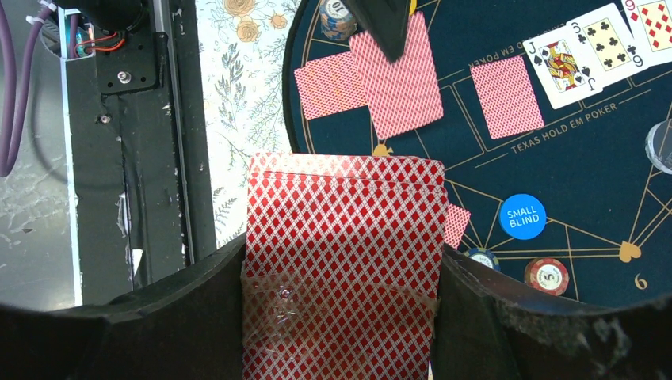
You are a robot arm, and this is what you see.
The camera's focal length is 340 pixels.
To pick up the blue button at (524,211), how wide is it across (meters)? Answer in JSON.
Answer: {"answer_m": 0.050}
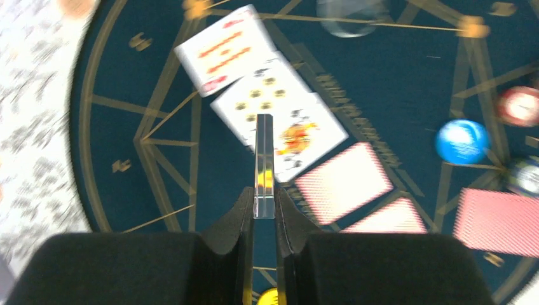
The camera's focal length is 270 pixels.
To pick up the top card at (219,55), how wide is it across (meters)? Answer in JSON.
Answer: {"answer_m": 0.064}
